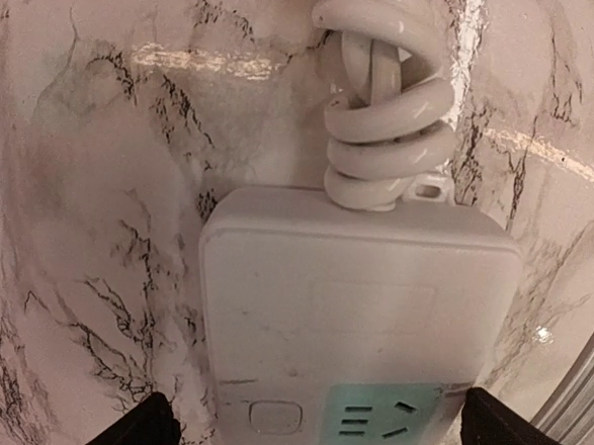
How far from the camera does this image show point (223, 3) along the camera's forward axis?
0.078m

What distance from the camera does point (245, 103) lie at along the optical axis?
0.087 metres

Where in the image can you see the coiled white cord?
[384, 119]

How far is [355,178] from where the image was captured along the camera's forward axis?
72 millimetres

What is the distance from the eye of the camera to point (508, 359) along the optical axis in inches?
4.66

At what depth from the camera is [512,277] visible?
70mm

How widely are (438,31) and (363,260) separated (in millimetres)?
66

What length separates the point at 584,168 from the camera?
0.089m

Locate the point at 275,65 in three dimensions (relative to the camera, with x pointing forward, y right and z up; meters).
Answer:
(0.084, -0.006, 0.041)

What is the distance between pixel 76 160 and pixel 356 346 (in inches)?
3.94

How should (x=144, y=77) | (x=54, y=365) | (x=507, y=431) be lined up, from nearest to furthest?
1. (x=507, y=431)
2. (x=144, y=77)
3. (x=54, y=365)

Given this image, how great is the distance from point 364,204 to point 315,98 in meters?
0.034

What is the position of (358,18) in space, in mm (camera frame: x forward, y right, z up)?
(52, 10, 36)

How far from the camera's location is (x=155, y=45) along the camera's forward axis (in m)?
0.081

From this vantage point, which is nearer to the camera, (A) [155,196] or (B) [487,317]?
(B) [487,317]

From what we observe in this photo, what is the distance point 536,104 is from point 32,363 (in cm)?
24.1

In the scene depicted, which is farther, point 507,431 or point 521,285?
point 521,285

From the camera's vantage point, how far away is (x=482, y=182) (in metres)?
0.093
